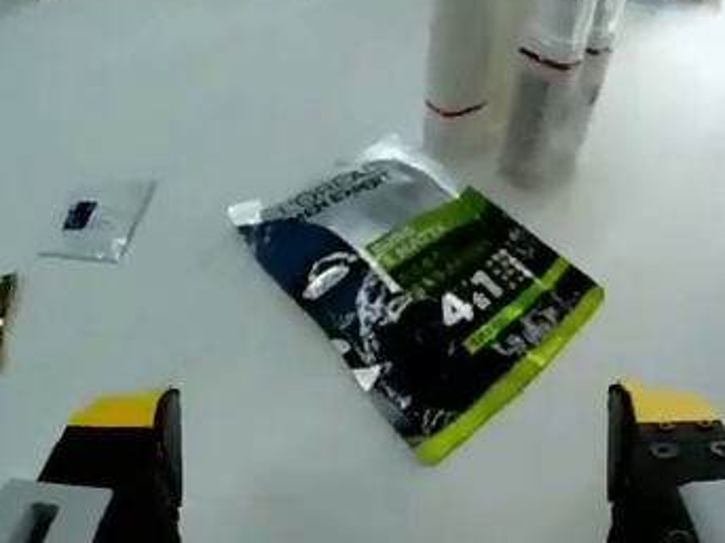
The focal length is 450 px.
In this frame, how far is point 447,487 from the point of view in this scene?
0.15 m

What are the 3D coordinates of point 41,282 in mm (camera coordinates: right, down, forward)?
(-182, 14, 206)

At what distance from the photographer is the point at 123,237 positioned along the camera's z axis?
0.23m

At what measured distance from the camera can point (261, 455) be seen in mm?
160

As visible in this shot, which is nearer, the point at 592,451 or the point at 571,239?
the point at 592,451

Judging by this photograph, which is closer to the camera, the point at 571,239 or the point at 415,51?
the point at 571,239

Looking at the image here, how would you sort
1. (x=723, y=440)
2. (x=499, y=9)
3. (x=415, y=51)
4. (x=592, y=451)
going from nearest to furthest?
(x=723, y=440)
(x=592, y=451)
(x=499, y=9)
(x=415, y=51)

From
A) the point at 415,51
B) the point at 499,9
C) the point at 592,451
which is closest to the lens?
the point at 592,451

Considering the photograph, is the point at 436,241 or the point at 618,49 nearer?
the point at 436,241

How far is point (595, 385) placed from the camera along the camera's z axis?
0.563ft

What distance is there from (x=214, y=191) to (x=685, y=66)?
496 mm

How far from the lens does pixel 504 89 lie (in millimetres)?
225

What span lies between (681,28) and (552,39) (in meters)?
0.51

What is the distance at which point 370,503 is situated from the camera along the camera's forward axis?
0.15 metres

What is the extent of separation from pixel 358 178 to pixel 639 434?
0.20 metres

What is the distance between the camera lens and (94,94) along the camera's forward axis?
1.076 feet

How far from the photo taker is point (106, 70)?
1.162 feet

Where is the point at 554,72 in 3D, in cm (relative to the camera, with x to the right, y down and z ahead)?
(9.1, -9.1, 18.2)

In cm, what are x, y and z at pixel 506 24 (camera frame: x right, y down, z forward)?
(7.5, -12.6, 19.7)

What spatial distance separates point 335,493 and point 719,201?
0.30m

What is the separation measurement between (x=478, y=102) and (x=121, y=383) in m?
0.23

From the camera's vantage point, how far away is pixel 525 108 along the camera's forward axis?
0.20 m
